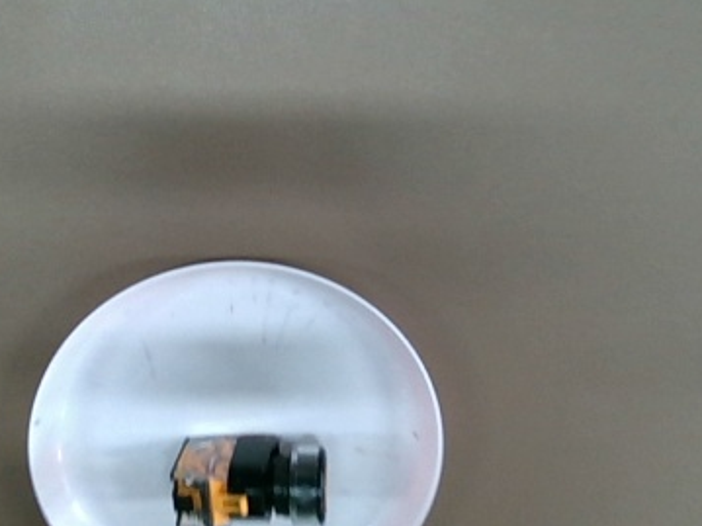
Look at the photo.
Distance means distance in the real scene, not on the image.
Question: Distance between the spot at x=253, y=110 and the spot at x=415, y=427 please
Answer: 15.7 cm.

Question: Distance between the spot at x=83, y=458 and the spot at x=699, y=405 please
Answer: 29.0 cm.

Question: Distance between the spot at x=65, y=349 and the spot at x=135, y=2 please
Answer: 14.2 cm.

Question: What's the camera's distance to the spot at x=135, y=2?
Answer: 29.1 cm.

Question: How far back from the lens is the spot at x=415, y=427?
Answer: 34.6 cm.

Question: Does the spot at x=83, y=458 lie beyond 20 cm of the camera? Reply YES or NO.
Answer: YES.

